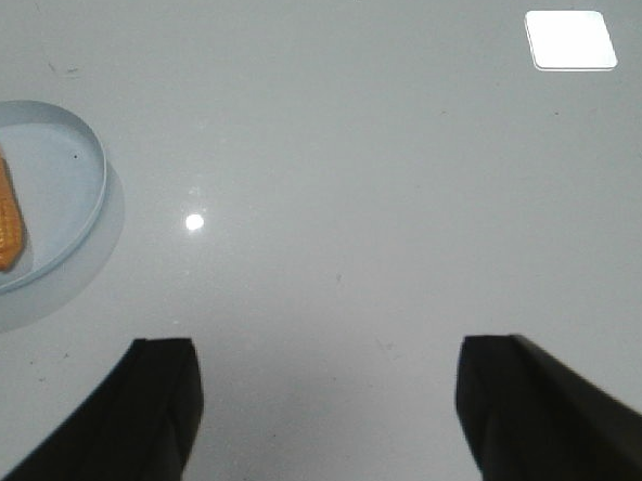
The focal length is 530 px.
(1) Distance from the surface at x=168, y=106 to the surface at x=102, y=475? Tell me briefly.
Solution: Approximately 44.9 cm.
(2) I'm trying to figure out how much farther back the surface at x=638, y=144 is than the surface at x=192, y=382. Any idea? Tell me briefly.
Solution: by 35.2 cm
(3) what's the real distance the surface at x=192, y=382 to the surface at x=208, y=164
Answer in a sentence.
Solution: It comes to 36.5 cm.
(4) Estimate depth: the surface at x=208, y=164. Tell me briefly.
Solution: 45.1 cm or so.
